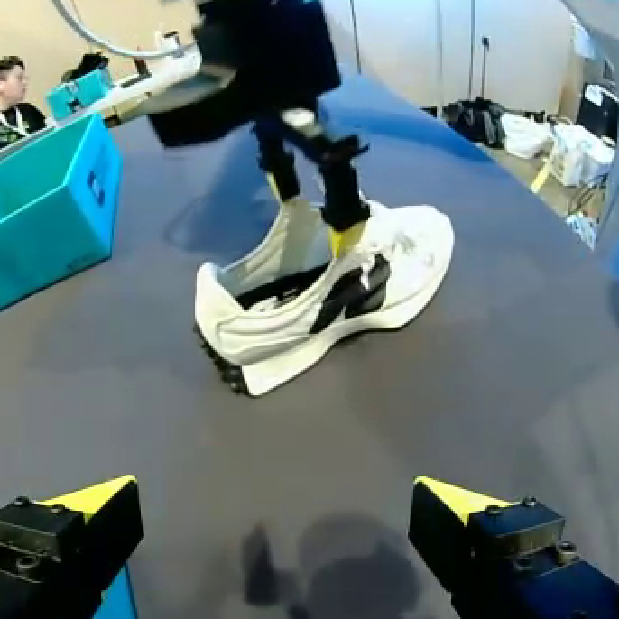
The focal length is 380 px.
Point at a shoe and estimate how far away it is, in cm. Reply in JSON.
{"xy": [271, 311], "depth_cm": 30.0}
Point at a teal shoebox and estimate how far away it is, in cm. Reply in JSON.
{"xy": [35, 222], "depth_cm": 42.8}
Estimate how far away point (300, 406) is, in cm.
33.8
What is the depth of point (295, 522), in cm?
28.0
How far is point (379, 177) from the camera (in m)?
0.524
